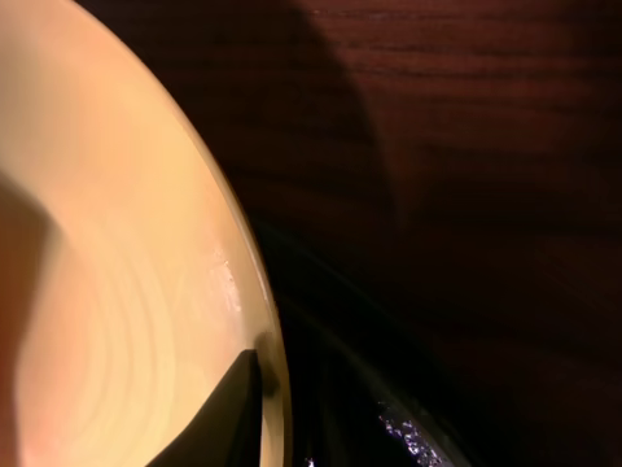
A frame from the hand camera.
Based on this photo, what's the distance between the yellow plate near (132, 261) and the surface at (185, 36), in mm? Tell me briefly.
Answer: The straight-line distance between the yellow plate near (132, 261) and the surface at (185, 36) is 69 mm.
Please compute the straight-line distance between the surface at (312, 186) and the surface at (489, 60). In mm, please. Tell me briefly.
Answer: The estimated distance from the surface at (489, 60) to the surface at (312, 186) is 53 mm.
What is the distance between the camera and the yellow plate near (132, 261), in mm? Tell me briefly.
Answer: From where the picture was taken, the yellow plate near (132, 261) is about 110 mm away.
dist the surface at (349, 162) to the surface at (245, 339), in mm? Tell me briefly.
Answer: The straight-line distance between the surface at (349, 162) and the surface at (245, 339) is 53 mm.
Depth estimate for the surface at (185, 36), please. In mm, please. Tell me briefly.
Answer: Relative to the camera, the surface at (185, 36) sits at a depth of 125 mm.
